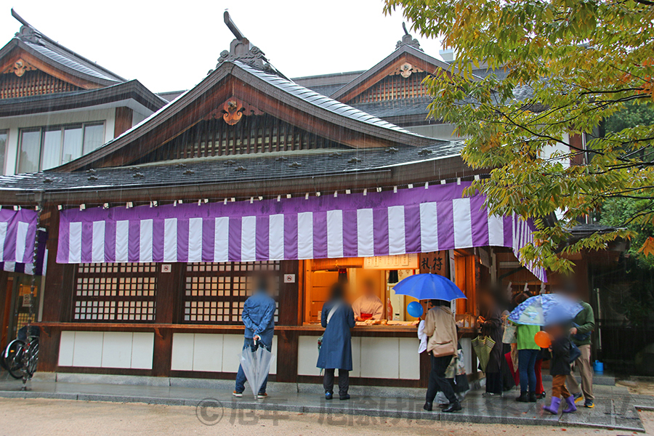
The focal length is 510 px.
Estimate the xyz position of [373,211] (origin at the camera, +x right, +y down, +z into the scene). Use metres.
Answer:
(0.90, -0.12, 9.84)

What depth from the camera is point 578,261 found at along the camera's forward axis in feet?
47.4

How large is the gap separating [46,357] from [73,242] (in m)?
2.91

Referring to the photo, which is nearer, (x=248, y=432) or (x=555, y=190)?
(x=555, y=190)

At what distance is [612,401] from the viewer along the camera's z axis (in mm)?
9703

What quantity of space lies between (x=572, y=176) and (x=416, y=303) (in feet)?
11.7

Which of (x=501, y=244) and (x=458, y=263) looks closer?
(x=501, y=244)

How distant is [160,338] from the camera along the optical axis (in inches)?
450

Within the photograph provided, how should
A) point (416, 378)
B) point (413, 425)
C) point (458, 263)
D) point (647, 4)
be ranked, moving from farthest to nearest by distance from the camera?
1. point (458, 263)
2. point (416, 378)
3. point (413, 425)
4. point (647, 4)

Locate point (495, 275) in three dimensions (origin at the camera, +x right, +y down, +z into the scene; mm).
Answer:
(5354, 1838, 16125)

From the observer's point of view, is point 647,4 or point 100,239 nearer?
point 647,4

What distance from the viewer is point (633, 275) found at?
15891 mm

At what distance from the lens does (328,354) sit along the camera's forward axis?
9438 millimetres

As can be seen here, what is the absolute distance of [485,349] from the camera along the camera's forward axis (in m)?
10.2

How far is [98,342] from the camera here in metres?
11.8

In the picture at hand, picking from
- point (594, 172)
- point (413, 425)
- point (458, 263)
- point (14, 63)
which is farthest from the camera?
point (14, 63)

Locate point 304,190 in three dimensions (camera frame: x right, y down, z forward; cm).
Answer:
(-45, -54, 999)

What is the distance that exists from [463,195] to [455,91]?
1.96 m

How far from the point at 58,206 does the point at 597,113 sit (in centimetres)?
1116

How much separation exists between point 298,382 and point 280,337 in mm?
994

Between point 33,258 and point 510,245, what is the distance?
1018cm

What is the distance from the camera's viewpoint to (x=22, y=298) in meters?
15.1

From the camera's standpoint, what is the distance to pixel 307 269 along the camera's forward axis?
37.1 feet
